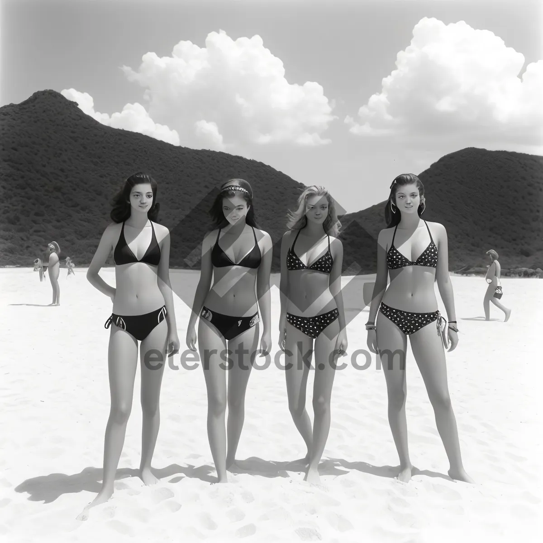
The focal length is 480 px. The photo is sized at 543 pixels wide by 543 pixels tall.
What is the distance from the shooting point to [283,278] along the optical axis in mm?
3695

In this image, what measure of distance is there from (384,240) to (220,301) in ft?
4.42

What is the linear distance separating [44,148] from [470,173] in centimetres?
5121

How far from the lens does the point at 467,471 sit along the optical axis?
12.8ft

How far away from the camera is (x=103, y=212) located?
178 feet

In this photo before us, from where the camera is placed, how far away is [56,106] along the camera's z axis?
6762 centimetres

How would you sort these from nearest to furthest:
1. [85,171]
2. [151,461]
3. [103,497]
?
[103,497] < [151,461] < [85,171]

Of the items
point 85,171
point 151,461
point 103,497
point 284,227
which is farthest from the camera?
point 85,171

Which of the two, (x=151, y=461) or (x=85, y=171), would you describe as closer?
(x=151, y=461)

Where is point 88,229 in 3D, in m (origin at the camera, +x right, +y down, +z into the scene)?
(-19.31, -4.42, 50.59)

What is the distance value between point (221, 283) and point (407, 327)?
4.66 feet

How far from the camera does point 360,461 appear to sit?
4.11 meters

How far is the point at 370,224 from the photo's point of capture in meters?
34.1

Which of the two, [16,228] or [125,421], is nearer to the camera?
[125,421]

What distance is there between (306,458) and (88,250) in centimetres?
4322

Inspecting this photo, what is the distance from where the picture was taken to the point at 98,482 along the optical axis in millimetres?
3662

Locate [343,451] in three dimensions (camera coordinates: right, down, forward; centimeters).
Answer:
(65, 162, 433)

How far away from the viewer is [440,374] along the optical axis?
140 inches

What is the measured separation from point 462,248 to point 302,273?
42563mm

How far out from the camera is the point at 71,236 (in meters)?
48.5

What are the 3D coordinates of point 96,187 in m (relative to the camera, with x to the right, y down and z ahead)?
(-21.08, -10.12, 57.81)

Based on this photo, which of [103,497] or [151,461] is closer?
[103,497]

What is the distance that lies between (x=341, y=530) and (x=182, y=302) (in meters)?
11.5
